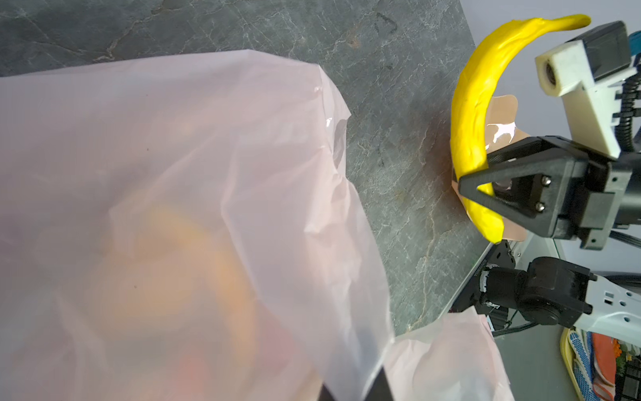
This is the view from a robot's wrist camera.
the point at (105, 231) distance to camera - 23 centimetres
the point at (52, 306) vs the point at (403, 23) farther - the point at (403, 23)
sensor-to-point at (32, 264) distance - 22 centimetres
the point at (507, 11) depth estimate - 47 centimetres
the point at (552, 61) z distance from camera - 18 centimetres
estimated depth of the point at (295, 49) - 33 centimetres
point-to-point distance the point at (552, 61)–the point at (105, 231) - 36 centimetres
